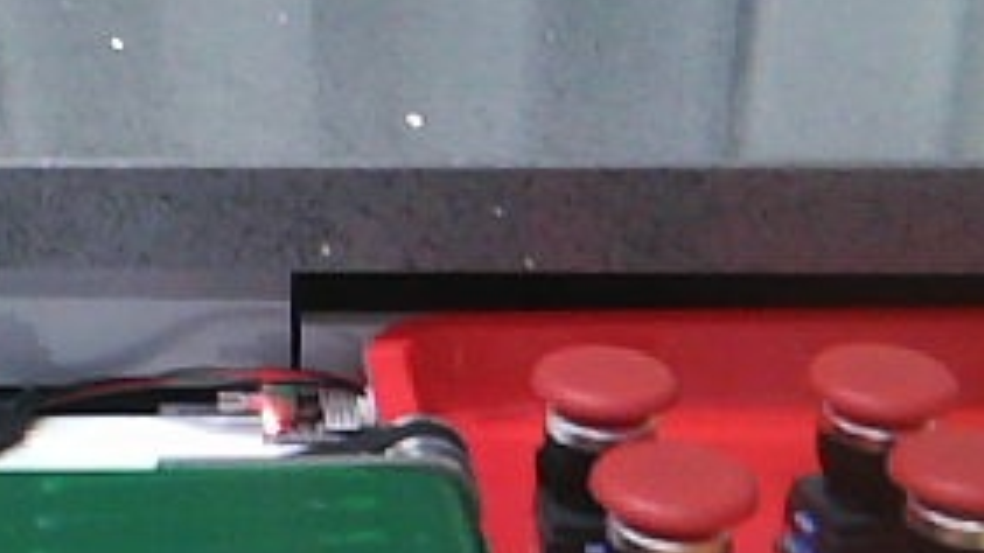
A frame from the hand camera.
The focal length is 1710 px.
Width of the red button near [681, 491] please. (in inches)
1.4 in.
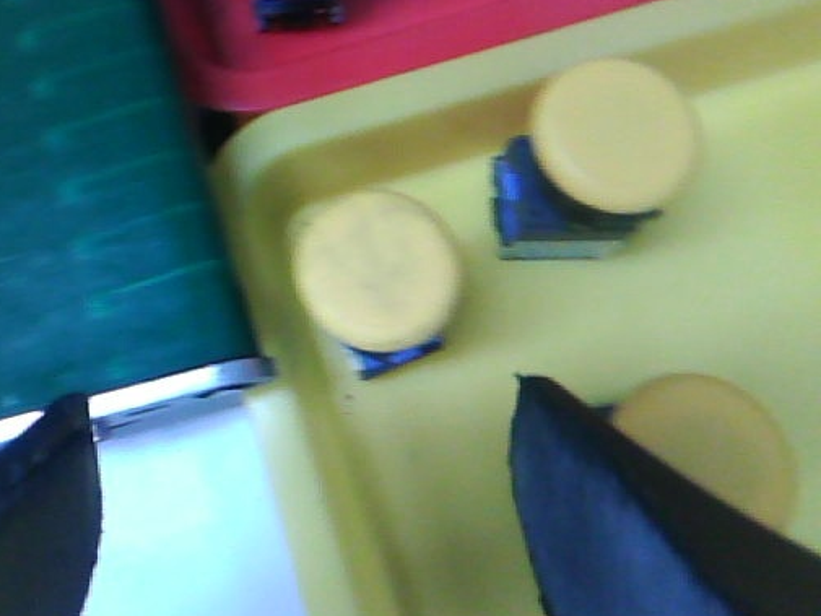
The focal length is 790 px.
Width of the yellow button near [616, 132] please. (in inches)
1.5 in.
